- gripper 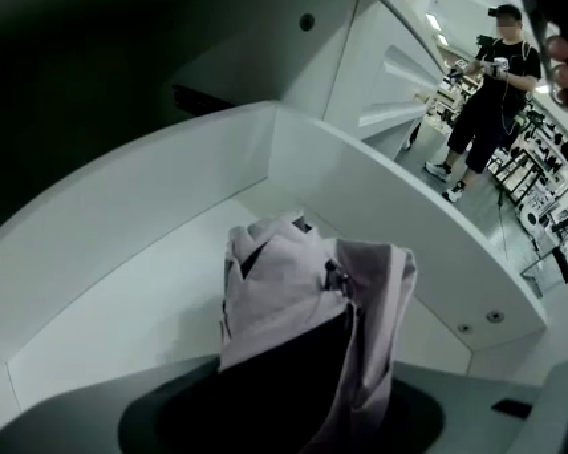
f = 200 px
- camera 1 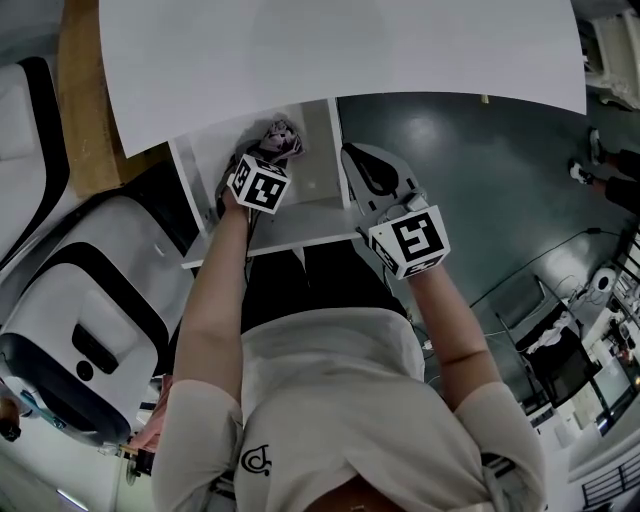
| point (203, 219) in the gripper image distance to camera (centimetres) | 18.6 |
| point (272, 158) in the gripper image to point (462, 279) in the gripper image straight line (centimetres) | 21.4 |
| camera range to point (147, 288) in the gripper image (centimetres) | 13.6 |
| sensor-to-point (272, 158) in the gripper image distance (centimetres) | 21.9 |
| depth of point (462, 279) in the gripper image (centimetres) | 12.8 |
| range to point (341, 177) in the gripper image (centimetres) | 17.3 |
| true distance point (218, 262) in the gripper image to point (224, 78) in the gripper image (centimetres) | 24.3 |
